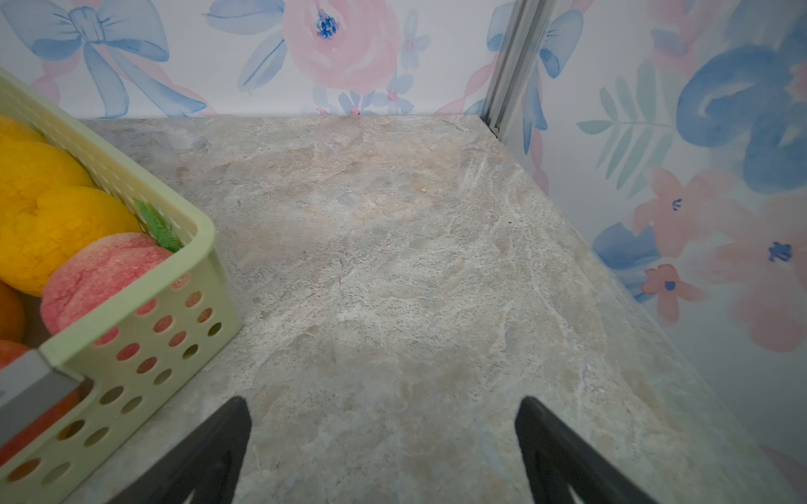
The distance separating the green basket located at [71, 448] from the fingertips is 14 cm.
